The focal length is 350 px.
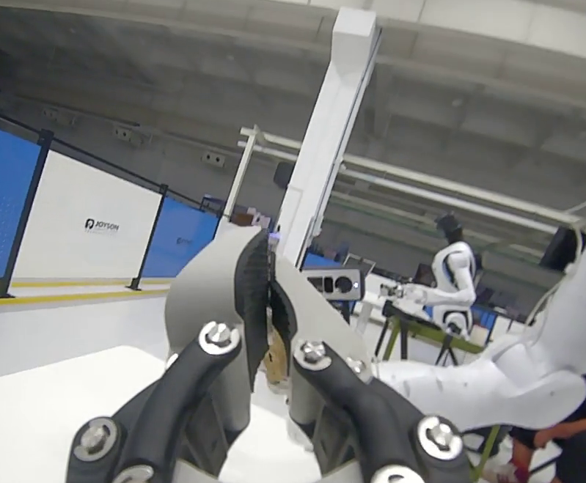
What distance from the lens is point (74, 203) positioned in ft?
8.489

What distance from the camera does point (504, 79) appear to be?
660.2 cm

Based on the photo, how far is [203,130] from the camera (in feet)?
32.373

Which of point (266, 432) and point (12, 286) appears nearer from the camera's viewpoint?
point (266, 432)

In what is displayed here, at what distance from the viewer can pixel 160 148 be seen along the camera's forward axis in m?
10.036

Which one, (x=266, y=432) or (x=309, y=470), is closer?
(x=309, y=470)

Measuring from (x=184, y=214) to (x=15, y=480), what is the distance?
3.989m

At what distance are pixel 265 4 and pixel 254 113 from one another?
3.047m

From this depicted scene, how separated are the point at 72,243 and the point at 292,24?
661.8 cm

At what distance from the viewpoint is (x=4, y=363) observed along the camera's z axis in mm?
1478

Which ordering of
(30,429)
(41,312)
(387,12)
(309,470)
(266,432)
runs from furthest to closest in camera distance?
1. (387,12)
2. (41,312)
3. (266,432)
4. (309,470)
5. (30,429)

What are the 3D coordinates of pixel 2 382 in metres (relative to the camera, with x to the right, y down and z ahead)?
(-0.438, 0.212, 0.483)

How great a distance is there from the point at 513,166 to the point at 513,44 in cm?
367.1

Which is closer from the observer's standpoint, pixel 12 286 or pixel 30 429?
pixel 30 429

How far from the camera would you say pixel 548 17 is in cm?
588.9

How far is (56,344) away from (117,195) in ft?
5.023

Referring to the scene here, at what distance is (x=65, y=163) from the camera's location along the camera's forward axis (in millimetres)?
2419

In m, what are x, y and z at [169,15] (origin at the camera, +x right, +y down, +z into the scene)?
(-2.709, -4.952, 7.675)

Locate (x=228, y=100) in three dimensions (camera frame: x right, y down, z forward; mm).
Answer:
(-1789, -3896, 9824)

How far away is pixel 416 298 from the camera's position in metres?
2.353

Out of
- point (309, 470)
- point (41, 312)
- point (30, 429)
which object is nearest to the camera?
point (30, 429)

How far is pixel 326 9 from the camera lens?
6563 millimetres

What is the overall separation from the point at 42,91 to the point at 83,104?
1.520 meters
